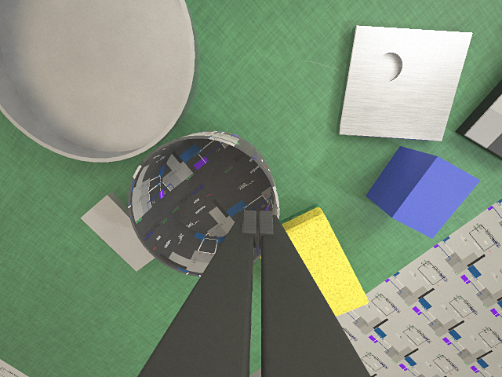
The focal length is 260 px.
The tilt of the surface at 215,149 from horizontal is 0°.
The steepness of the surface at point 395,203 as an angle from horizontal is 90°.
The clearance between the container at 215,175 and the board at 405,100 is 6 cm.
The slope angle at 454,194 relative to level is 0°.
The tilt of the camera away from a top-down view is 18°.
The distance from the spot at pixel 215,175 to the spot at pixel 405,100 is 15 cm.
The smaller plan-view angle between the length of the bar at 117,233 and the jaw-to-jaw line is 51°.
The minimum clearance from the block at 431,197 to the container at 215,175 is 8 cm.
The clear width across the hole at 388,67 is 2 cm.
